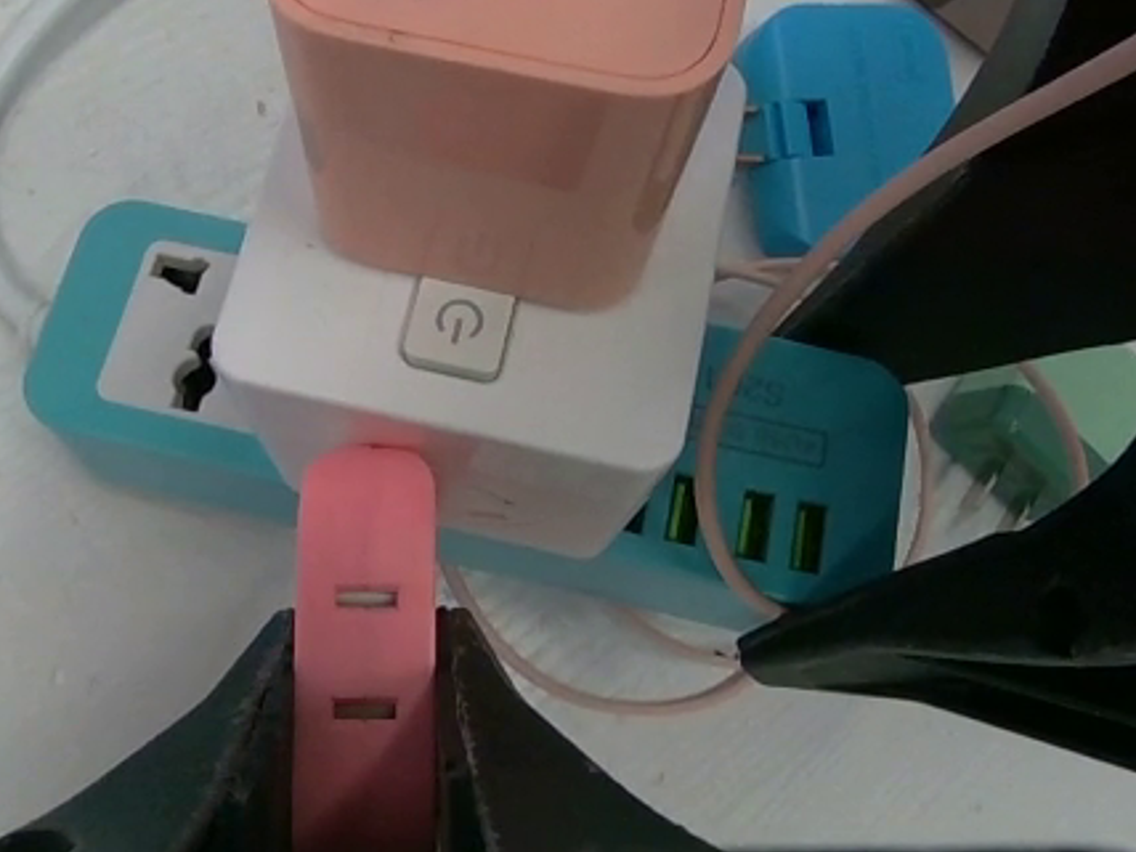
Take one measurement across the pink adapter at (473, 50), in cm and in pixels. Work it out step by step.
Physical size ≈ 3.9 cm
Opposite edges: (275, 11), (709, 98)
Apparent size = √((709 − 275)² + (98 − 11)²) = 443 px
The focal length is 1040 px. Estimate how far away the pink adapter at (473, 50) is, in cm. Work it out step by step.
Depth = focal length × physical size ÷ apparent size = 1040 × 3.9 ÷ 443 = 9.2 cm
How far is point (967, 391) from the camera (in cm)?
27.1
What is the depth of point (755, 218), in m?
0.27
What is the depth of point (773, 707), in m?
0.26
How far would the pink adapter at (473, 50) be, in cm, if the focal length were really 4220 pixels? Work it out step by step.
Depth = focal length × physical size ÷ apparent size = 4220 × 3.9 ÷ 443 = 37.2 cm
